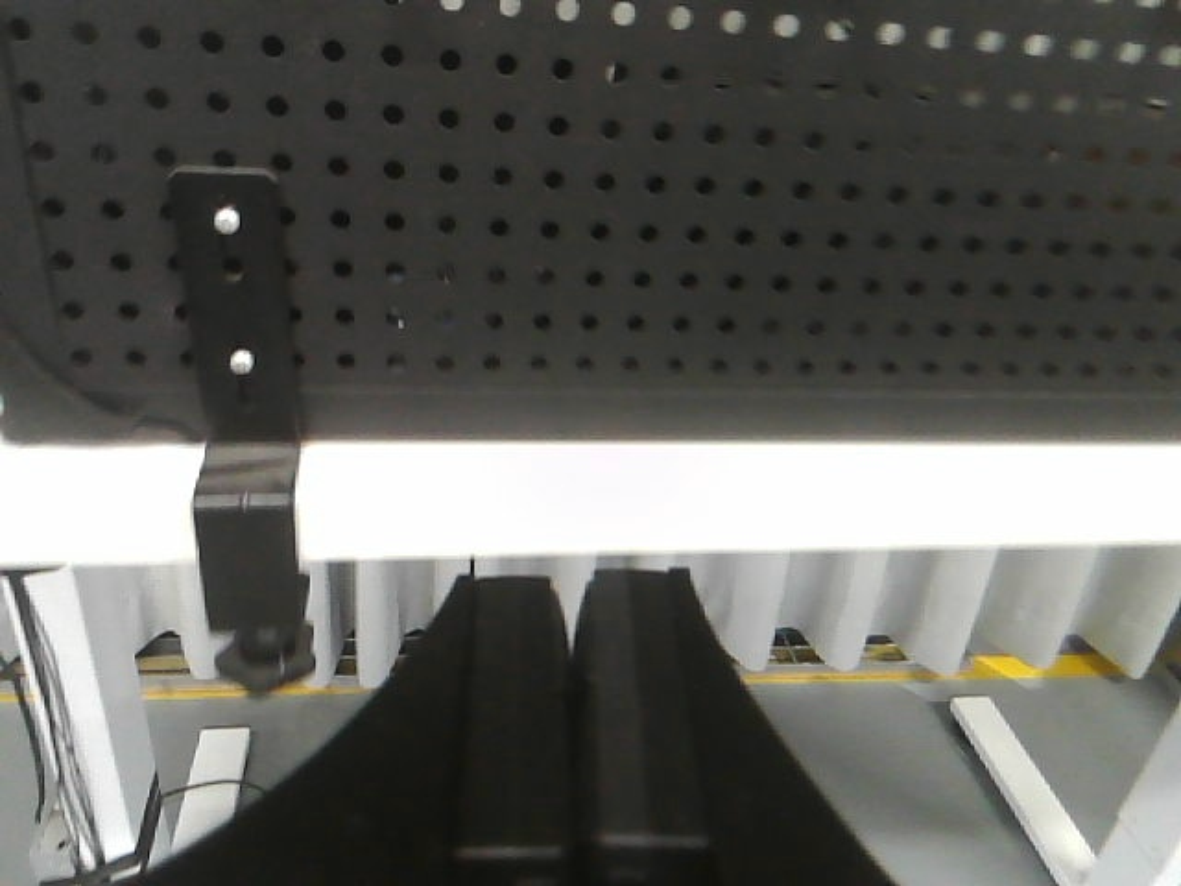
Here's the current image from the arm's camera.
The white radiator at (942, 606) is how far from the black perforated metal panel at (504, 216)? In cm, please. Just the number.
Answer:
125.9
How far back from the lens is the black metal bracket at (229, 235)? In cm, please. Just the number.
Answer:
27.0
